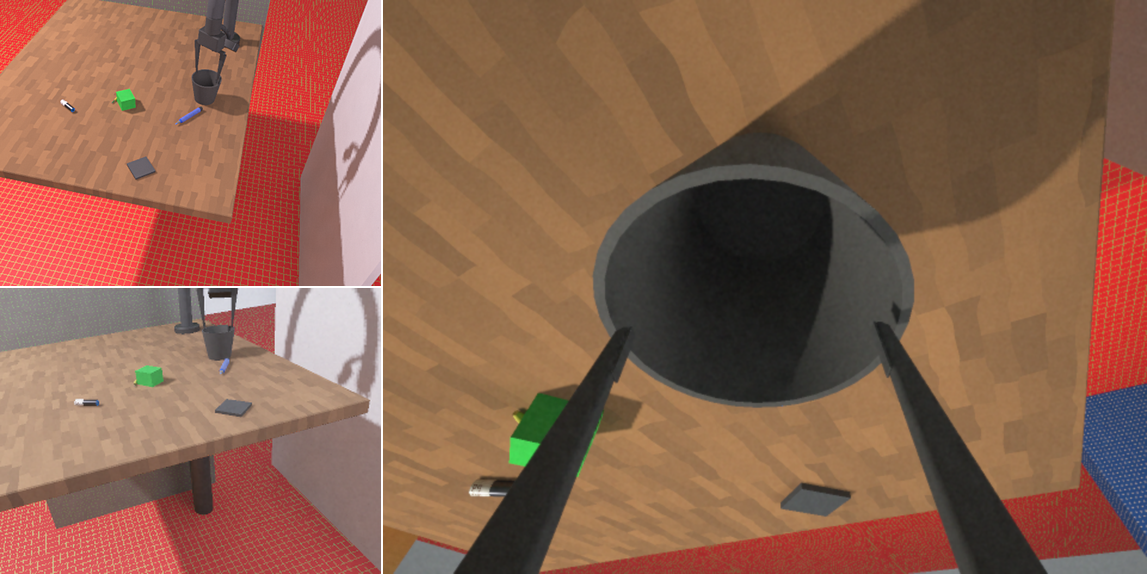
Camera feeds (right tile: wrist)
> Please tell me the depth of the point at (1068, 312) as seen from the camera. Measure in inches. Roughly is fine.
8 in
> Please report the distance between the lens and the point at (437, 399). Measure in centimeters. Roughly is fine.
26 cm
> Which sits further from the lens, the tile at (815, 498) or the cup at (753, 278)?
the tile
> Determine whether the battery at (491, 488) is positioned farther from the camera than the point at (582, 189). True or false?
true
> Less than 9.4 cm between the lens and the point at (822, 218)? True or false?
false
